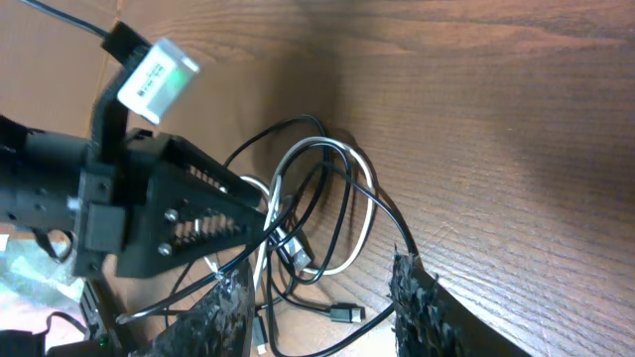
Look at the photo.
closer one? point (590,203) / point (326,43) Point (590,203)
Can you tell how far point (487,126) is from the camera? 6.8 in
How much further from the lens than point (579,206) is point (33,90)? 23.1 in
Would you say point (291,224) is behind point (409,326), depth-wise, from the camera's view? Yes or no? Yes
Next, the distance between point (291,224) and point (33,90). 32.1 in
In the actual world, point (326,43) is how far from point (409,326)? 9.6 in
